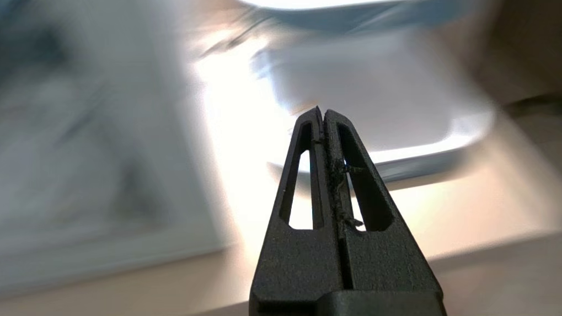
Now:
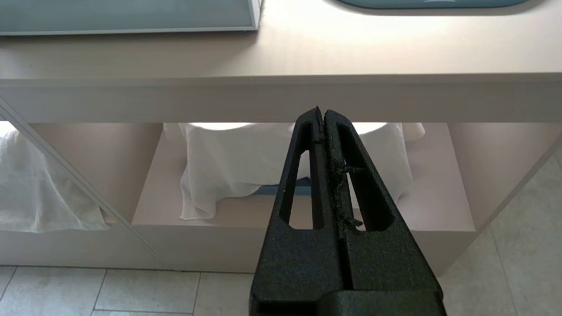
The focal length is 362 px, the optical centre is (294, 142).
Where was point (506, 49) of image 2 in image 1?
[447, 226]
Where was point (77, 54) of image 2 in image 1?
[31, 315]
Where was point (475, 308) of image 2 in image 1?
out of view
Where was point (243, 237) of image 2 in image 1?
out of view
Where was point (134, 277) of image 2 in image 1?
out of view
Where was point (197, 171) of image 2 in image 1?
out of view
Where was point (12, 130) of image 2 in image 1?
out of view
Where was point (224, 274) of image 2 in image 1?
out of view
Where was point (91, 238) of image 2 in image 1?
out of view
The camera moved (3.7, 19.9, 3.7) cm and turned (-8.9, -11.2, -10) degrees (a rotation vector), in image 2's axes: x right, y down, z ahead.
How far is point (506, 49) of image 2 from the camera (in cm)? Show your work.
Match in image 1: (447, 226)
Lens distortion: small
With the camera's turn undone = (447, 226) rotated by (8.9, 11.2, 10) degrees = (518, 207)
Shift in y = 207 - 49 = 158 px
Pixels from centre = 207 - 142 = 65 px
Depth = (focal length * move down - pixels from centre * move ahead) / shift = (362 * 19.9 - 65 * 3.7) / 158 = (7203.8 - 240.5) / 158 = 6963.3 / 158 = 44.1 cm
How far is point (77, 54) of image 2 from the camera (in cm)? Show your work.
Match in image 1: (31, 315)
Lens distortion: small
With the camera's turn undone = (31, 315) rotated by (8.9, 11.2, 10) degrees = (119, 201)
Shift in y = 201 - 54 = 147 px
Pixels from centre = 201 - 142 = 59 px
Depth = (focal length * move down - pixels from centre * move ahead) / shift = (362 * 19.9 - 59 * 3.7) / 147 = (7203.8 - 218.3) / 147 = 6985.5 / 147 = 47.5 cm
